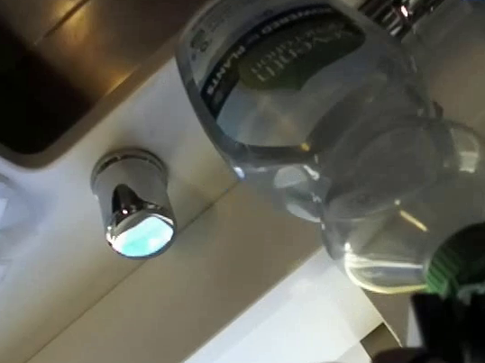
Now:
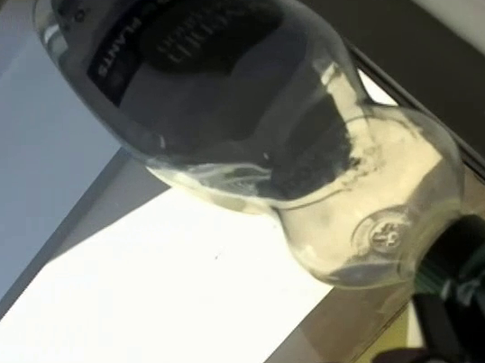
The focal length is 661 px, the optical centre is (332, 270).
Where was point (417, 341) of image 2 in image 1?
on the gripper
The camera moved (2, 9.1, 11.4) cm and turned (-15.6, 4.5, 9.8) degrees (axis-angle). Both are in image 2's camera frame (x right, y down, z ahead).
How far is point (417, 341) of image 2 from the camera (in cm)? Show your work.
Match in image 1: it moves with the camera, so can't triangulate
Depth ≈ 14.9 cm
